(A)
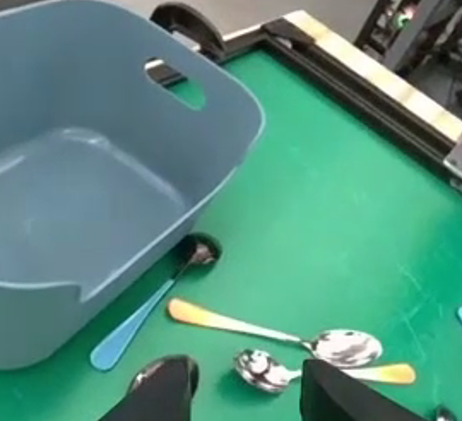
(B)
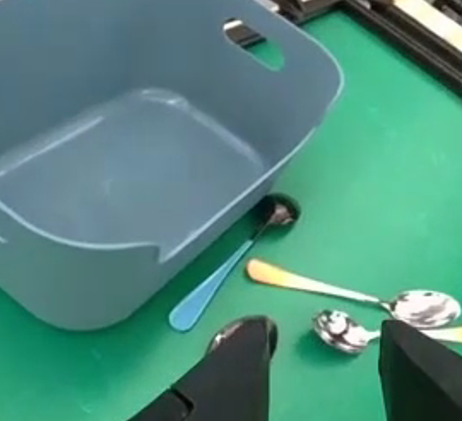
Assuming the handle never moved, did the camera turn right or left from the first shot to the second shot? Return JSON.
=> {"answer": "left"}
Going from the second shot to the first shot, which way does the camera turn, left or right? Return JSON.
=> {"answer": "right"}
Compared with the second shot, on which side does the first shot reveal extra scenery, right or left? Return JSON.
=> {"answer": "right"}
